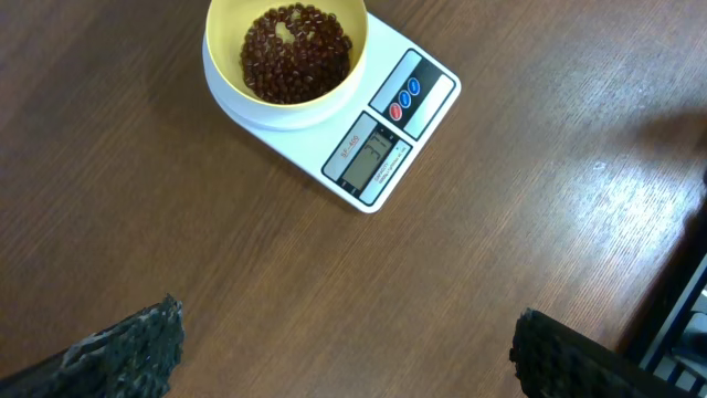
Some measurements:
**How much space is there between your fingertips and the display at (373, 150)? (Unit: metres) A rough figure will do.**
0.24

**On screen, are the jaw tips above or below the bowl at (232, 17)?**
below

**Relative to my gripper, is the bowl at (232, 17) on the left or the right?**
left

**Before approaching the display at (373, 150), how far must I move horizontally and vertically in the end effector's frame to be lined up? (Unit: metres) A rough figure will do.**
right 0.02; down 0.03

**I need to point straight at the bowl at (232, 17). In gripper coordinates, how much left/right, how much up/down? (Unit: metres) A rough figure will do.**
left 0.10; up 0.08

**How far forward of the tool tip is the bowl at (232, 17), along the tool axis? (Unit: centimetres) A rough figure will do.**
25

